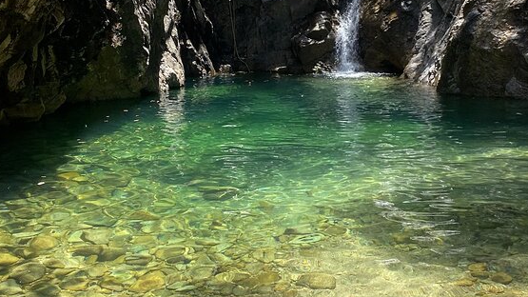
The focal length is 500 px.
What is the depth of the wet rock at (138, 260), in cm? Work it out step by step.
Opposite edges: (124, 258), (152, 259)
Actual size ≈ 21.6 cm
Size in the image = √((152 - 124)² + (259 - 258)²) = 28 px
Distance = focal length · actual size / size in the image = 500 · 21.6 / 28 = 385.7 cm
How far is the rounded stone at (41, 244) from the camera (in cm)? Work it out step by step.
Opposite edges: (29, 245), (57, 241)
Actual size ≈ 24.1 cm
Size in the image = √((57 - 29)² + (245 - 241)²) = 28 px
Distance = focal length · actual size / size in the image = 500 · 24.1 / 28 = 430.4 cm
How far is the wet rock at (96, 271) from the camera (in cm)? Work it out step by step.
Opposite edges: (87, 273), (107, 268)
Actual size ≈ 15.6 cm
Size in the image = √((107 - 87)² + (273 - 268)²) = 21 px
Distance = focal length · actual size / size in the image = 500 · 15.6 / 21 = 371.4 cm
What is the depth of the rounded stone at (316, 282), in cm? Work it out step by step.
Opposite edges: (296, 280), (336, 281)
Actual size ≈ 28.6 cm
Size in the image = √((336 - 296)² + (281 - 280)²) = 40 px
Distance = focal length · actual size / size in the image = 500 · 28.6 / 40 = 357.5 cm
